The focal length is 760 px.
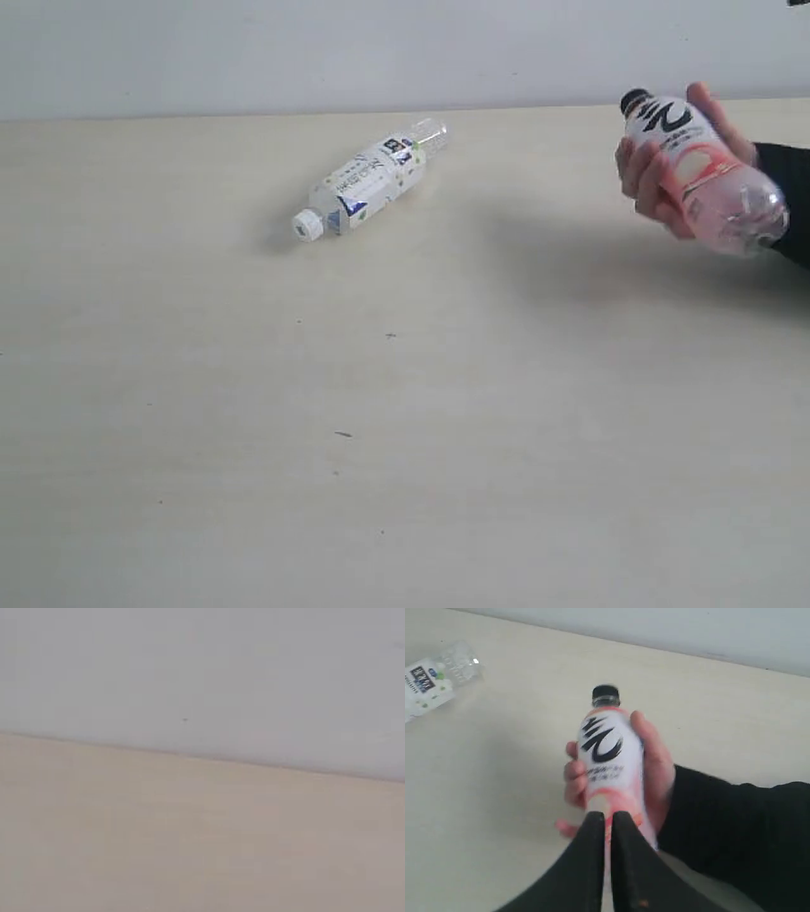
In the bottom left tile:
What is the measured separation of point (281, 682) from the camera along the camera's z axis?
65.2cm

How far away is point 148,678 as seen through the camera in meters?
0.66

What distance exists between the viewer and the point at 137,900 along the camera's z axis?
1.620 feet

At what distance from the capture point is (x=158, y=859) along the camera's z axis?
0.54 metres

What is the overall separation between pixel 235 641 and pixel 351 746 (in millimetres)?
140

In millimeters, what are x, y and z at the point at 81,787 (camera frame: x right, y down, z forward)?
(-99, 23, 622)

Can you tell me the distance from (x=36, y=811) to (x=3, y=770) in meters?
0.07

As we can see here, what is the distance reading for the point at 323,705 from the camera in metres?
0.66

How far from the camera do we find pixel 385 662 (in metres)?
0.64

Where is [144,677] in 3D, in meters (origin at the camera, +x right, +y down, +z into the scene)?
(-0.051, -0.071, 0.661)

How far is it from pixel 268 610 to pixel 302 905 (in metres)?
0.24

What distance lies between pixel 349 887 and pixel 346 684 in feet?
0.63

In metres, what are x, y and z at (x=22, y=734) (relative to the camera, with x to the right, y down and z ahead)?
(-0.166, -0.023, 0.702)

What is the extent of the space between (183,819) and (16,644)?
215 millimetres

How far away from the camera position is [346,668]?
2.100ft

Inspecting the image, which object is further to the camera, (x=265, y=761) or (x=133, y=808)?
(x=265, y=761)

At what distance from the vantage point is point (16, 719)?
695mm

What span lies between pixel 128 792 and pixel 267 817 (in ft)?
0.37

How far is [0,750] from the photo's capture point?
2.195ft
